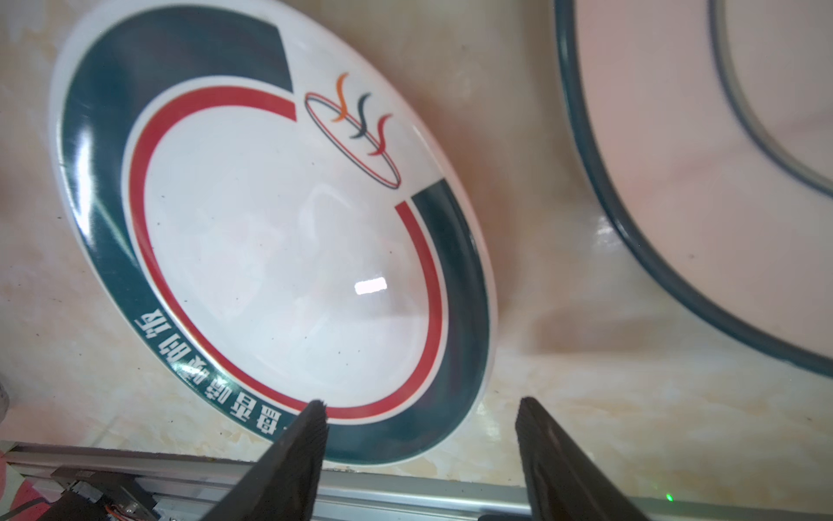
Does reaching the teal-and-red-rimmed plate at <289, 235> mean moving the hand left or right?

left

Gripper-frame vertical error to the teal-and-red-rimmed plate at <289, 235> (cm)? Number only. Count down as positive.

-4.4

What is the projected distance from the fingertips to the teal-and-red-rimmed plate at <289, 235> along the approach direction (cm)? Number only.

3.6

